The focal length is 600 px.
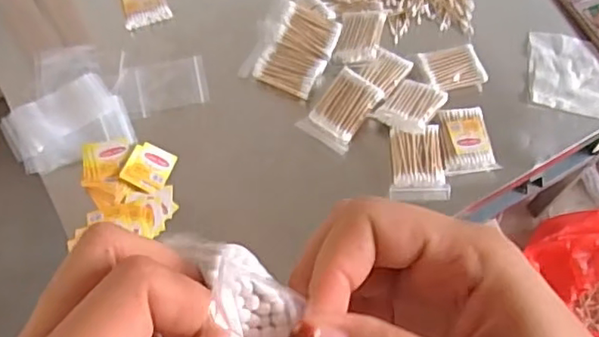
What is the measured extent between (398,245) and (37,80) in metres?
0.625

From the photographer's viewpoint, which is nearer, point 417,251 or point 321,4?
point 417,251

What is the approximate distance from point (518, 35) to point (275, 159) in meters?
0.362

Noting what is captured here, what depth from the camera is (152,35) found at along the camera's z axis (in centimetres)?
73.9

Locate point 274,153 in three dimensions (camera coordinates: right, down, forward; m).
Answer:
(-0.028, -0.017, 0.675)

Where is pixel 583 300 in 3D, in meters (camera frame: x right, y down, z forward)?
(0.484, 0.225, 1.023)

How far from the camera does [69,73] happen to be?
2.292 ft

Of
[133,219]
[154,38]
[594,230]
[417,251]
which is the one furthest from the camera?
[594,230]

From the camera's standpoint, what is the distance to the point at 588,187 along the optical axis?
1074 millimetres

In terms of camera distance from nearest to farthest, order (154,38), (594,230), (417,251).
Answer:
(417,251)
(154,38)
(594,230)

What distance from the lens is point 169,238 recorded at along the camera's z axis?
0.628 metres

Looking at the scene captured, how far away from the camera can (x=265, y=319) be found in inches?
7.54

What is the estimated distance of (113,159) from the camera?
0.644 metres

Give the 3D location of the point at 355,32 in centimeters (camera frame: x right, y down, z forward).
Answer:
(6.8, -16.5, 72.7)

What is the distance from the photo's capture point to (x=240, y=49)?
2.382 ft

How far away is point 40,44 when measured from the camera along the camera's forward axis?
0.881 m

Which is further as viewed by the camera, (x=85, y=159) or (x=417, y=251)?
(x=85, y=159)

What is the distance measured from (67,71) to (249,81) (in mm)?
212

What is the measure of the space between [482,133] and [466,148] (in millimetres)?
32

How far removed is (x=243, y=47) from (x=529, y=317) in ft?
1.948

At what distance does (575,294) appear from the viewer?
1022 mm

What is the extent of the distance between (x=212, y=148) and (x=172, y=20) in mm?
194

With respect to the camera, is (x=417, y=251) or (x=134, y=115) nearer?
(x=417, y=251)
